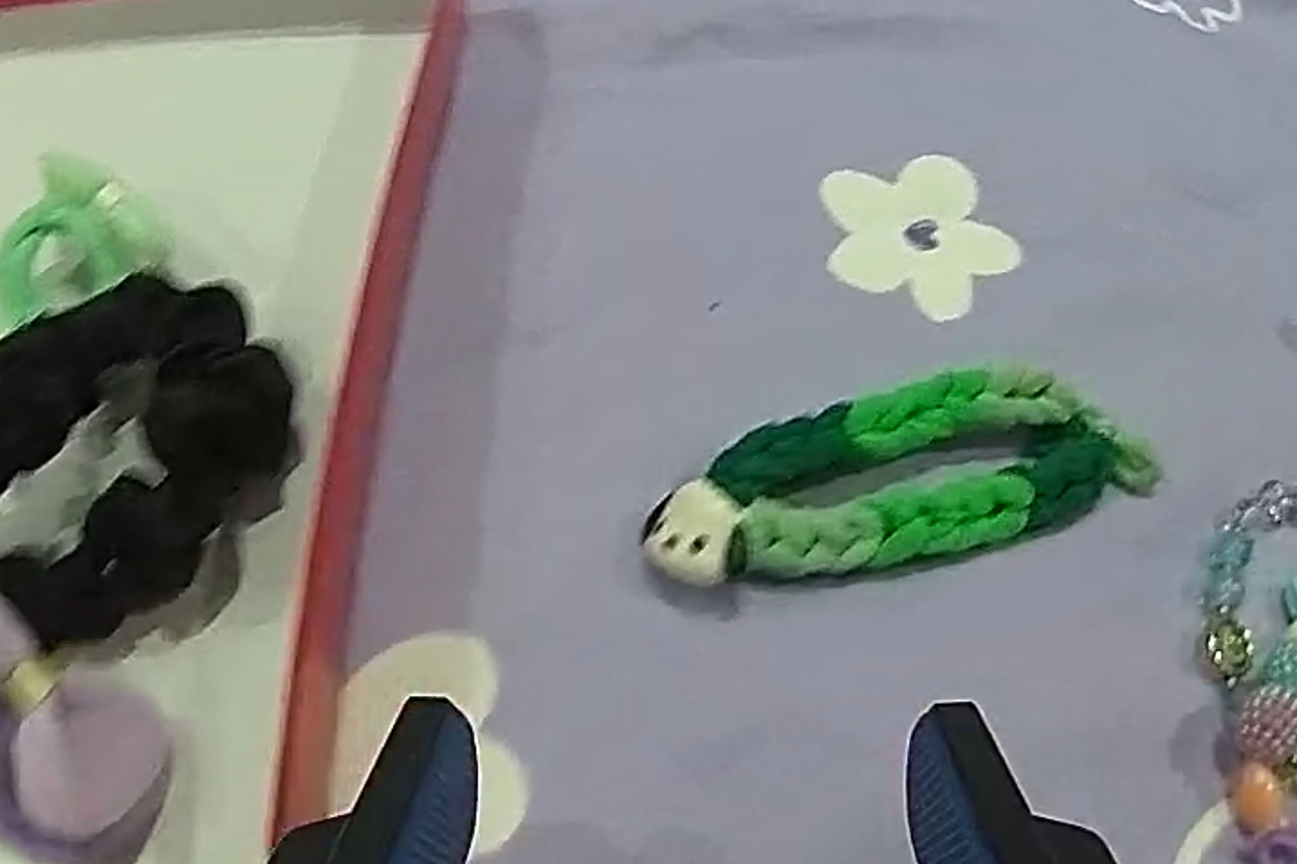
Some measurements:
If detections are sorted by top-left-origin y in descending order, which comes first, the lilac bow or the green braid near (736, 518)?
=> the lilac bow
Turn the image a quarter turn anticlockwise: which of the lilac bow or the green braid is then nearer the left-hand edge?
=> the green braid
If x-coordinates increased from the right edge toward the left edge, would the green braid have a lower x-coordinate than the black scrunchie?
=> yes
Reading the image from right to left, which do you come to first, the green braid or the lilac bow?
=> the green braid
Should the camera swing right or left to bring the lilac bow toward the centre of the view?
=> left
